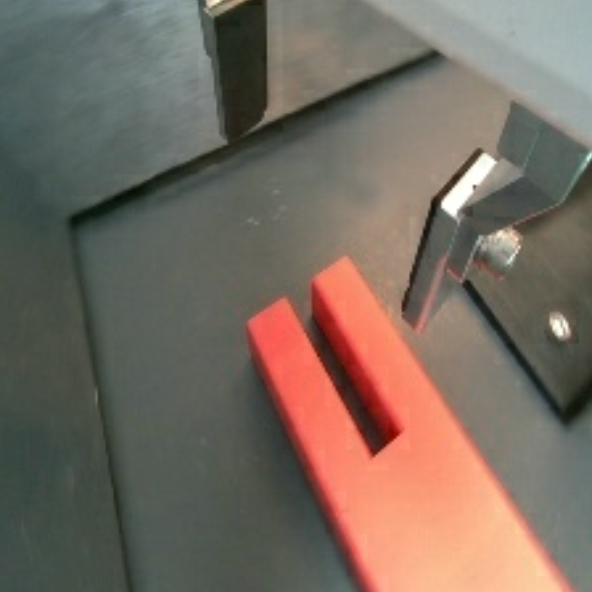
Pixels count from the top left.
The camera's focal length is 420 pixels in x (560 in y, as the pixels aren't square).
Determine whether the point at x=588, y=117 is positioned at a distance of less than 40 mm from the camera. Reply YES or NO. NO
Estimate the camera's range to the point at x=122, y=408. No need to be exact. About 22 cm from the camera.
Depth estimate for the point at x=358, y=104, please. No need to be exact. Maybe 32 cm.
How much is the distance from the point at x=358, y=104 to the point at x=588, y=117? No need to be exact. About 28 cm.
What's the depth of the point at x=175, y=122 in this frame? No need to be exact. Somewhere near 28 cm.
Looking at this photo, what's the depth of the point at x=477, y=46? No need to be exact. Approximately 7 cm.
